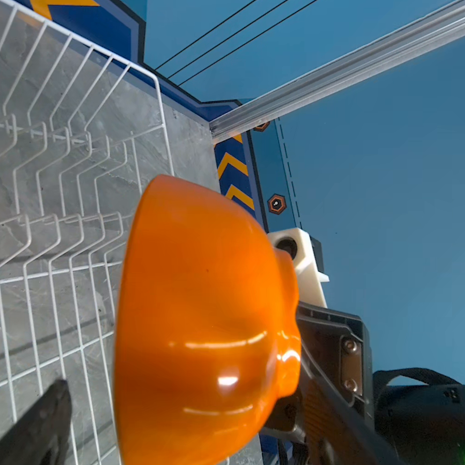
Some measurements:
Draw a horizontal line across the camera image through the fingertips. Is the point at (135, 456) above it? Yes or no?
no
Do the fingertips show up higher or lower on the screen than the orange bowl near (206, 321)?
lower
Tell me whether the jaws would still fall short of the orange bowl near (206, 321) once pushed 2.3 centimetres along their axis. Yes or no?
no
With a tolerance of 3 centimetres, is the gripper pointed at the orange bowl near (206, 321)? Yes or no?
yes
